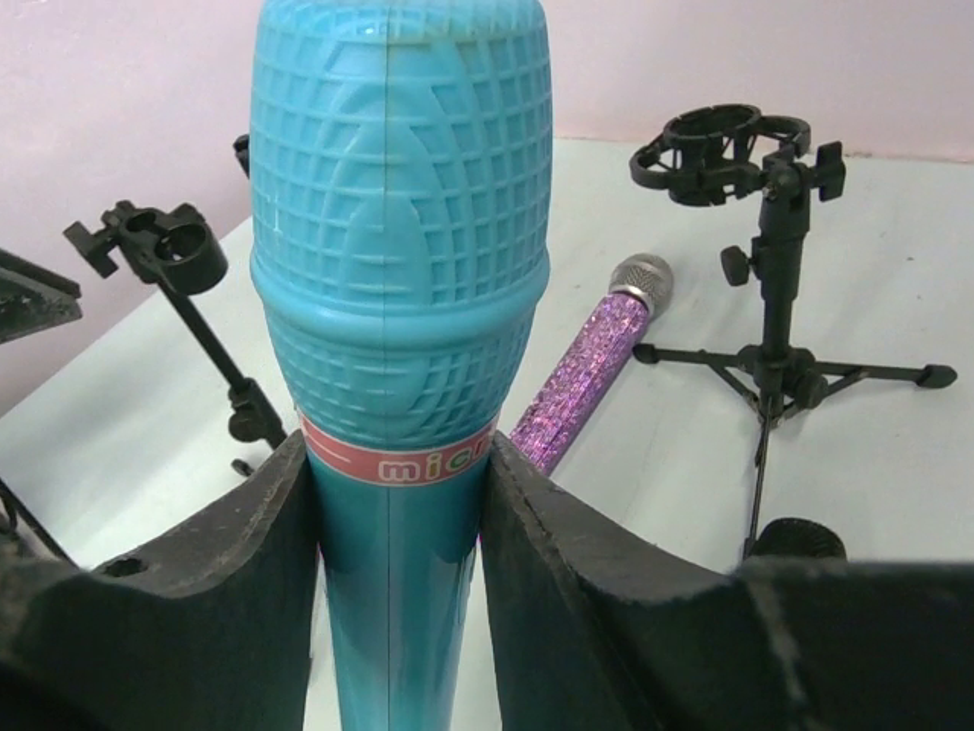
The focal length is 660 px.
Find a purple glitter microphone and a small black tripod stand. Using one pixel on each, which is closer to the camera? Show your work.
Purple glitter microphone: at (636, 297), depth ≈ 51.5 cm
Small black tripod stand: at (703, 178), depth ≈ 35.6 cm
Compare the depths: 35.6 < 51.5
Answer: small black tripod stand
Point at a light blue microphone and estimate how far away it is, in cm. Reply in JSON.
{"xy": [404, 118], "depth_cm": 7.3}
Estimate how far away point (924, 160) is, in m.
0.60
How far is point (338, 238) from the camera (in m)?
0.08
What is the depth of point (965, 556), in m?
0.35
